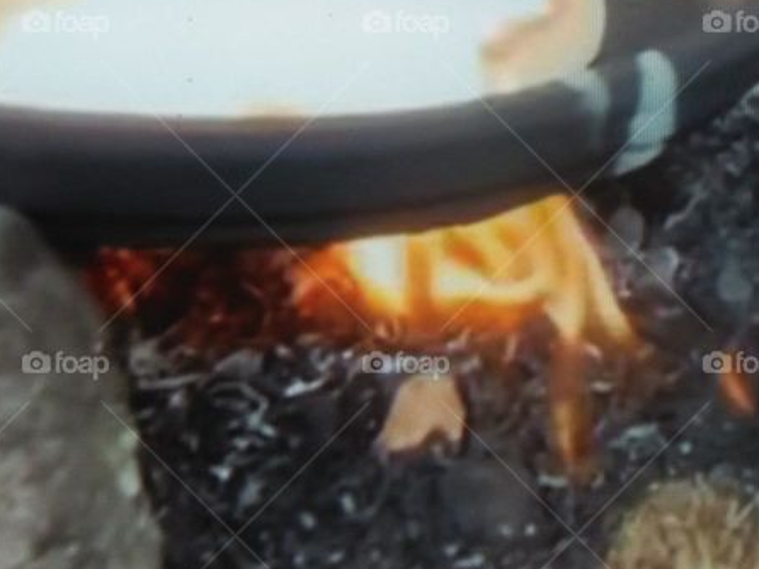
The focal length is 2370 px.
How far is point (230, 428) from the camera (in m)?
0.737
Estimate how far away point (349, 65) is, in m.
0.728
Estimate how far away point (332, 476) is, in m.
0.740
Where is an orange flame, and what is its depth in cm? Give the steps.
Location: (496, 295)
Endpoints: (325, 247), (645, 350)
Apparent size = √((645 − 325)² + (350 − 247)²) = 336 px
Actual size ≈ 10.5 cm
Distance = focal length × actual size ÷ apparent size = 2370 × 10.5 ÷ 336 = 74.1 cm
